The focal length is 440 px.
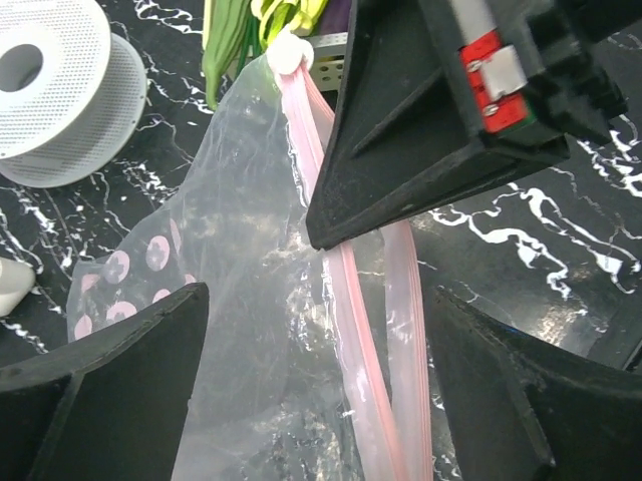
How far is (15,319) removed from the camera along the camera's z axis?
41.5 cm

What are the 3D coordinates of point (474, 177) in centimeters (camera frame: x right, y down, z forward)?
(4.3, -1.8, 12.1)

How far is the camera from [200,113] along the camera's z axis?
0.448 meters

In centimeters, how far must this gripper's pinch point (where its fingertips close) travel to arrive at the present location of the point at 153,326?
5.9

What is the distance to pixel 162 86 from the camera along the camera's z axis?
465mm

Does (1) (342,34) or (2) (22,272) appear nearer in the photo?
(1) (342,34)

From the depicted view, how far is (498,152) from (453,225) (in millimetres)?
282

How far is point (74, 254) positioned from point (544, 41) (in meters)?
0.448

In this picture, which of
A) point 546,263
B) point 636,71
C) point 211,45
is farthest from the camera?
point 636,71

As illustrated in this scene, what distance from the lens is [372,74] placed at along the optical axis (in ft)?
0.446

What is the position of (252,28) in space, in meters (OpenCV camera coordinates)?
(-0.055, -0.169, 0.346)

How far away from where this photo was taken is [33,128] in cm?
39.2

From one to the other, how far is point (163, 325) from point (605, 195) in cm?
37.9

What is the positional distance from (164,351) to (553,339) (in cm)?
32.1

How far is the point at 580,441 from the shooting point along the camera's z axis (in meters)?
0.060

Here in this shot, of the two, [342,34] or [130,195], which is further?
[130,195]

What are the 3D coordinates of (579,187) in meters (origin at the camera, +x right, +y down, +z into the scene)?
(0.219, -0.045, 0.365)

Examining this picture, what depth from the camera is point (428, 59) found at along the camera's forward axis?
121 mm

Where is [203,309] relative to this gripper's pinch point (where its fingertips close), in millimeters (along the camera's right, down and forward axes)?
(-37, 4, -4)

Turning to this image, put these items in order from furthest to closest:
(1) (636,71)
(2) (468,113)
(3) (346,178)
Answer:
1. (1) (636,71)
2. (3) (346,178)
3. (2) (468,113)

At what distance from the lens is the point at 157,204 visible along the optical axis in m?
0.425

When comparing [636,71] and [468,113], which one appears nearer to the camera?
[468,113]

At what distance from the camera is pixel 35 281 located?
0.423 meters

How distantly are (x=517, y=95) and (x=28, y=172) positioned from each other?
51.2 centimetres

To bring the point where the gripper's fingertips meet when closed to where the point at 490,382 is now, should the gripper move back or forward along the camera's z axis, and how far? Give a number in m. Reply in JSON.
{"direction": "back", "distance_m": 0.059}

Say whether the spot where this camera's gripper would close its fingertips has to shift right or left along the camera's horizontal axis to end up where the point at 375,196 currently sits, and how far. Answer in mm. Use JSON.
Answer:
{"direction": "right", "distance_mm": 20}

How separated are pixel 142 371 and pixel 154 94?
43.5cm
